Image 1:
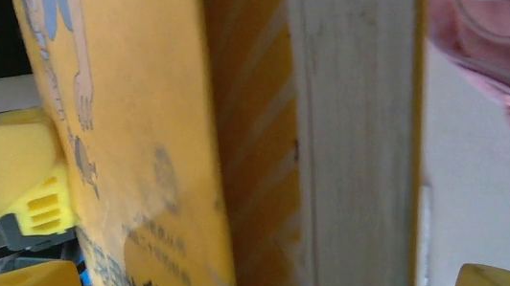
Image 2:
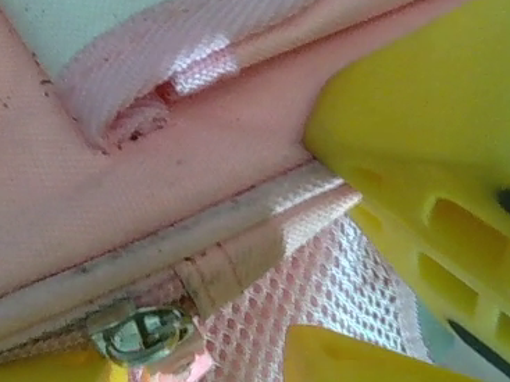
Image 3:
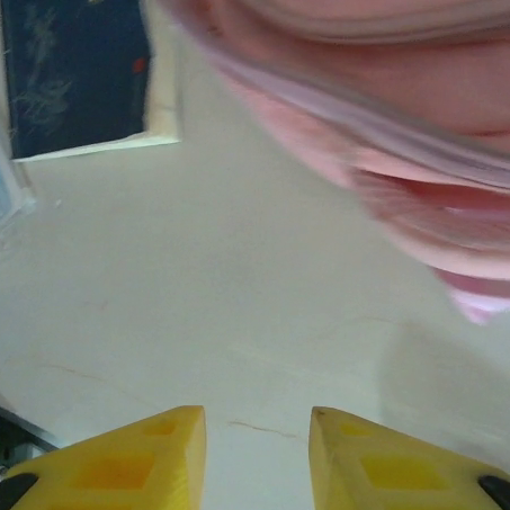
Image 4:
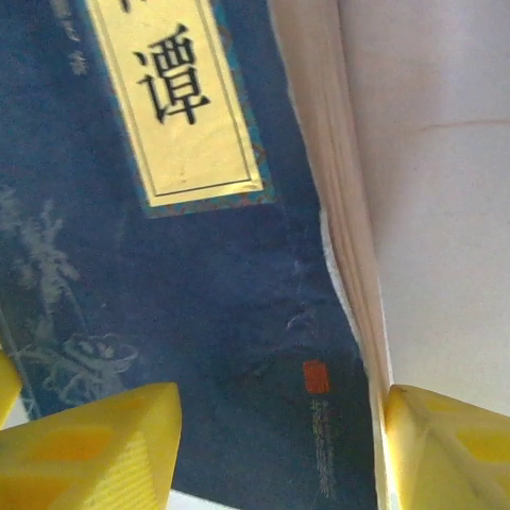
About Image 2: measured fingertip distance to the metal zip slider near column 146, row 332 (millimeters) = 16
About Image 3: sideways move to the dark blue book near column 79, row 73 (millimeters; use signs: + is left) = 102
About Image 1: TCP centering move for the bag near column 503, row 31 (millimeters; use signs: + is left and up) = [-145, 32]
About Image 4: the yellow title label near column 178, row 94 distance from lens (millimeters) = 87
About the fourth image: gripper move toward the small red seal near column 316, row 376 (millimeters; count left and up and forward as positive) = [-8, 4, 5]
